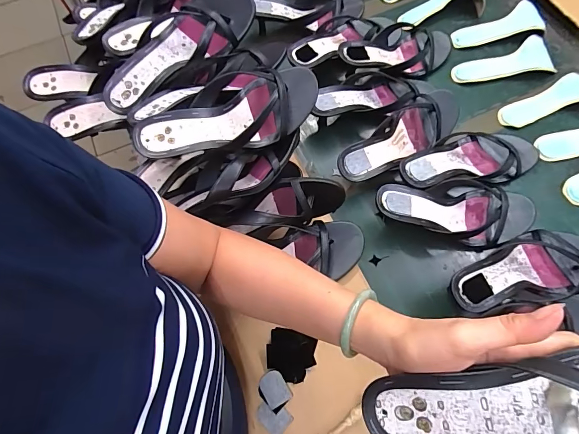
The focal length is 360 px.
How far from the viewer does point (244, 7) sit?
1.562ft

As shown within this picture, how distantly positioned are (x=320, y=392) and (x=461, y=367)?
0.24 m

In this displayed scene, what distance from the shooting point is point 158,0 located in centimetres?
54.4

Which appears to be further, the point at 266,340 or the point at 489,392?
the point at 266,340

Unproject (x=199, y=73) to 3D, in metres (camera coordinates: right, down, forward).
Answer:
(-0.129, -0.205, 0.495)

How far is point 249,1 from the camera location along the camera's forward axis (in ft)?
1.54

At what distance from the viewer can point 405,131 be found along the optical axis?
59.0 centimetres

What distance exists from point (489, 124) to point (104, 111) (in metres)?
0.63

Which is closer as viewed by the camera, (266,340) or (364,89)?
(266,340)

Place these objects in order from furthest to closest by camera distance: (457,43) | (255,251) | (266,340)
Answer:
(457,43), (266,340), (255,251)

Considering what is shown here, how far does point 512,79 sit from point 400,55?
0.20 m

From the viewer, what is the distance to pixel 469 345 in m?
0.24

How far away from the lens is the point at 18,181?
0.18 m

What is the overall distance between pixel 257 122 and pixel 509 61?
529mm

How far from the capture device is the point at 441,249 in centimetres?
55.0

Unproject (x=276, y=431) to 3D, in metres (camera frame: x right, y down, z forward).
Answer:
(-0.016, 0.256, 0.432)

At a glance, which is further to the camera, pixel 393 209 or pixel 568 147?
pixel 568 147

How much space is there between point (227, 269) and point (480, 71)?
23.83 inches

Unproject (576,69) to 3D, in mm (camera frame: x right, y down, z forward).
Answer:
(521, -269, 661)

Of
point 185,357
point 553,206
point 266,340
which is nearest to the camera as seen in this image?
point 185,357

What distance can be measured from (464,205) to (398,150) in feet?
0.43

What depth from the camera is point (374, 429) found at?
0.27 metres

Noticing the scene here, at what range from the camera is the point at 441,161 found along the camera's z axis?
0.55m
